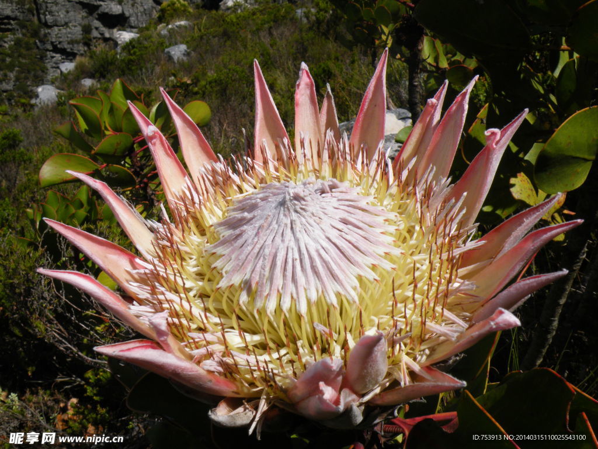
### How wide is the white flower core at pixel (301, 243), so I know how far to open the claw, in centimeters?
About 5.7 centimeters, judging by the image.

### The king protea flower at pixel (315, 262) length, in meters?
It measures roughly 0.226 meters.

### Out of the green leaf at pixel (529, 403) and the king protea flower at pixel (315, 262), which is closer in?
The green leaf is nearer.

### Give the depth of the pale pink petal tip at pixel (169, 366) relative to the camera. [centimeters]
Its depth is about 18.4 centimeters.

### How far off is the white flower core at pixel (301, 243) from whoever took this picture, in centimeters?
It's about 24.1 centimeters away.

